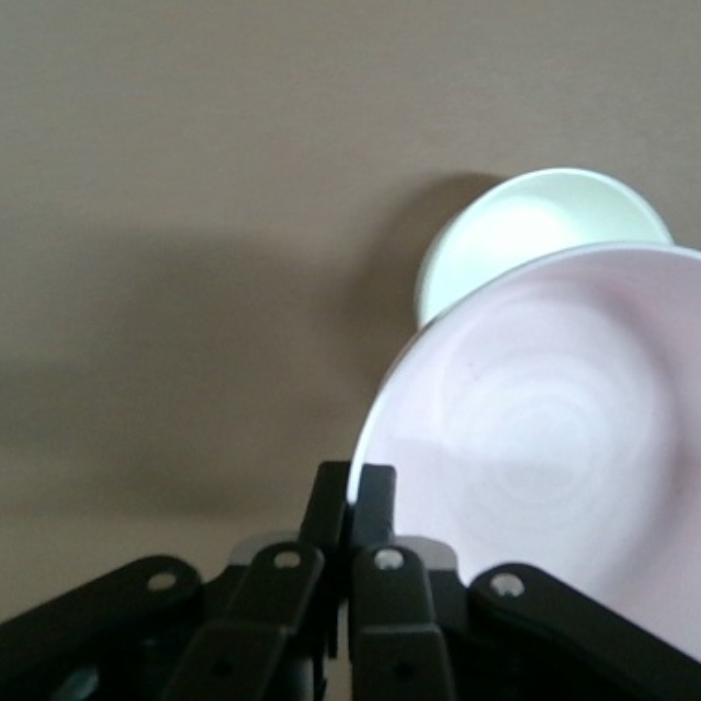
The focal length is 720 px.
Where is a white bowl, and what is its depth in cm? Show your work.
Position in the image: (535, 229)
Endpoints: (420, 268), (638, 195)
Size in pixels = √((638 - 420)² + (268 - 195)²) = 230 px
Actual size ≈ 9.7 cm
Depth = focal length · actual size / size in pixels = 720 · 9.7 / 230 = 30.4 cm
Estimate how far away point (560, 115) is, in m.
0.336
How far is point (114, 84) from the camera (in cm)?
28.5
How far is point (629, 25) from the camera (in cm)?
33.9
